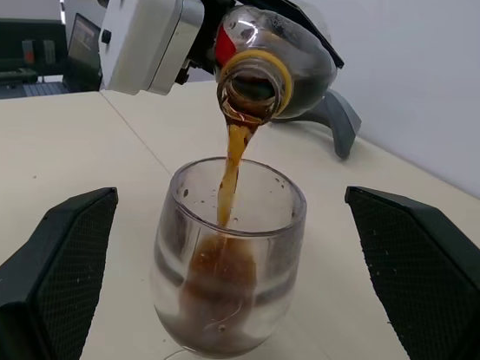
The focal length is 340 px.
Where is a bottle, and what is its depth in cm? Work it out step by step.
Position in the image: (280, 89)
Edge pixels: (273, 12), (277, 117)
Apparent span = sqrt((277 - 273)**2 + (117 - 12)**2) = 105 px
Physical span ~ 4.3 cm
Depth = focal length * physical span / apparent span = 340 * 4.3 / 105 = 13.9 cm
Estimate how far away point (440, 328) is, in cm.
6.5
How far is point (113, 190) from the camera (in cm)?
10.1
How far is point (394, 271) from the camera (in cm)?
8.0
